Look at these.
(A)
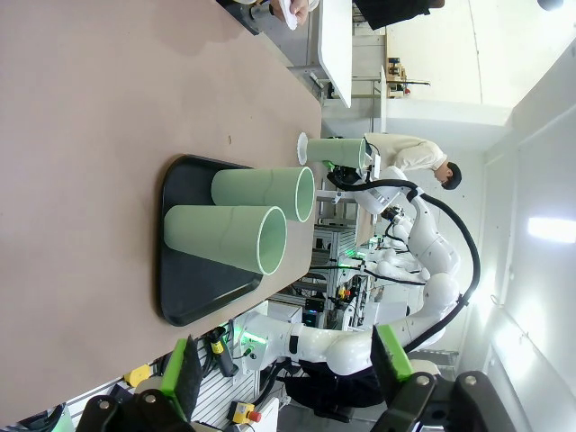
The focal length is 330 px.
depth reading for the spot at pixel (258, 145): 68.9 cm
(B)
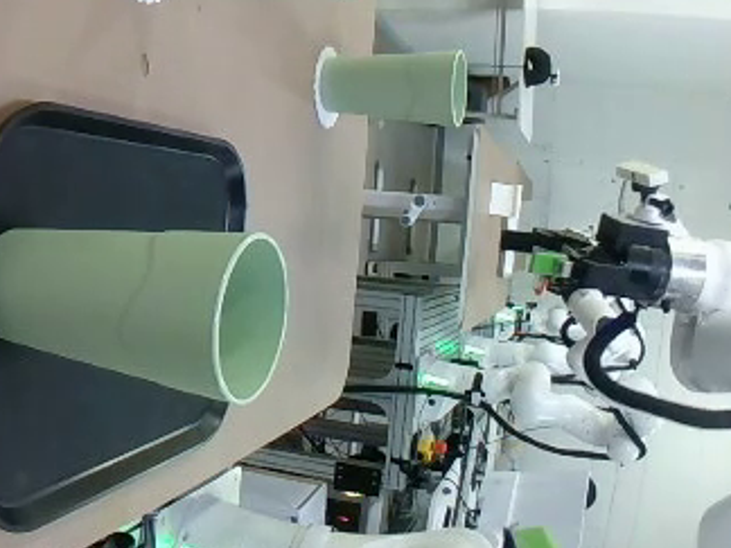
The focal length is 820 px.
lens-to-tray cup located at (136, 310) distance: 37.6 cm
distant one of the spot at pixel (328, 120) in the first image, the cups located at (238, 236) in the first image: the spot at pixel (328, 120) in the first image
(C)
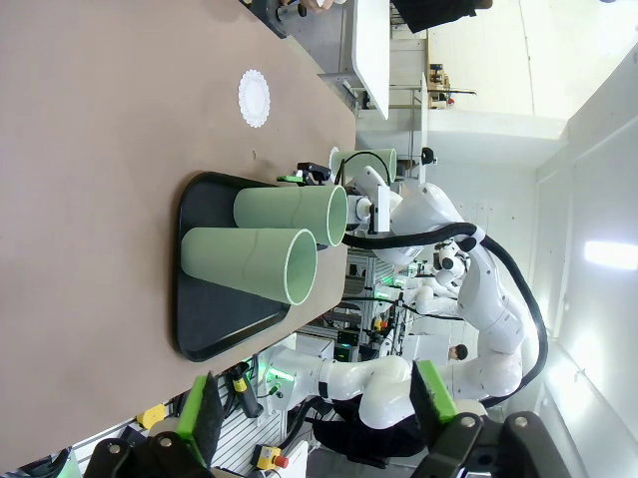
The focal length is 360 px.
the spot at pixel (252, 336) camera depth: 59.9 cm
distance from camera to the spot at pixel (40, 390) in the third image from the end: 24.8 cm
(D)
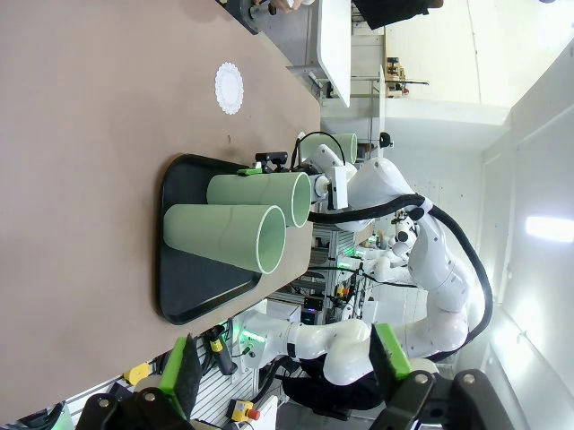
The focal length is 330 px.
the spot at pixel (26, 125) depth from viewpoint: 23.1 cm
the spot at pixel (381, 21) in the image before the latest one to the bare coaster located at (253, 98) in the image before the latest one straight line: 118.7 cm
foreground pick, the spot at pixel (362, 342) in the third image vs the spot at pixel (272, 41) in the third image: the spot at pixel (272, 41) in the third image
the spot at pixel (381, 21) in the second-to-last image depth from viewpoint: 139.9 cm
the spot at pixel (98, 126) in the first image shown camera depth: 31.8 cm
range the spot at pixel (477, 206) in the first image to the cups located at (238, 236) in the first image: 503.0 cm
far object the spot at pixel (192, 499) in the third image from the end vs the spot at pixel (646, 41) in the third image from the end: the spot at pixel (646, 41) in the third image from the end
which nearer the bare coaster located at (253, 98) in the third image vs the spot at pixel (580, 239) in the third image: the bare coaster located at (253, 98) in the third image
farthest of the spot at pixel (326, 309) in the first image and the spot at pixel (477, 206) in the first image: the spot at pixel (477, 206) in the first image
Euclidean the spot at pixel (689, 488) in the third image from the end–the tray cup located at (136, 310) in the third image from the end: 535.1 cm
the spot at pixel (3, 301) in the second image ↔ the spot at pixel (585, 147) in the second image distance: 517.2 cm
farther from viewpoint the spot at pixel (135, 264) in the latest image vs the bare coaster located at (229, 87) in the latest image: the bare coaster located at (229, 87) in the latest image
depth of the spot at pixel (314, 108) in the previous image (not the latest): 78.7 cm
